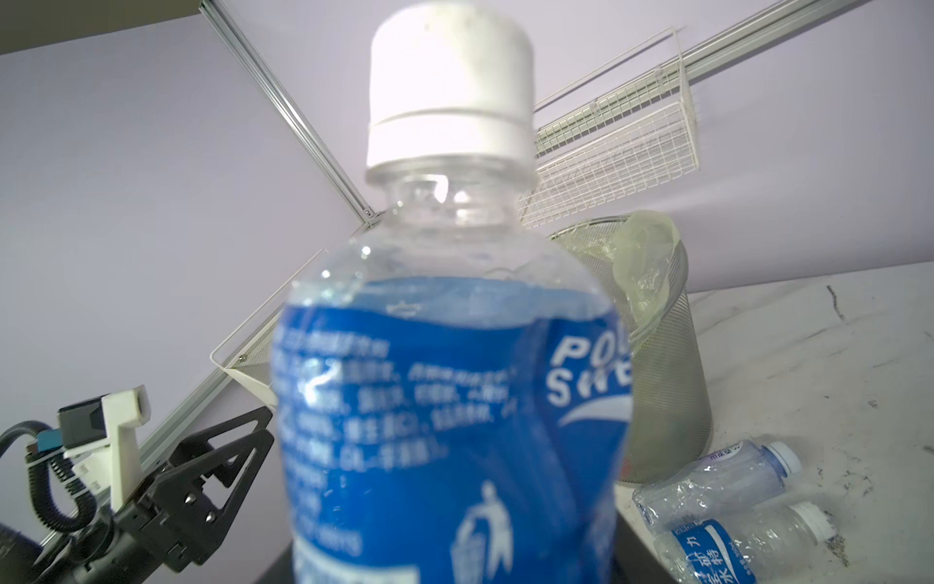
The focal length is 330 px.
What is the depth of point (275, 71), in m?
0.744
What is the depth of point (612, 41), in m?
0.471
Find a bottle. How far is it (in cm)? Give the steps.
Location: (737, 477)
Opposite edges: (643, 516), (794, 454)
Size in pixels = √((794 − 643)² + (516 − 454)²) = 163 px
Physical size ≈ 18.1 cm
Depth = focal length × physical size / size in pixels = 330 × 18.1 / 163 = 36.6 cm
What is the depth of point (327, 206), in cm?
84.7
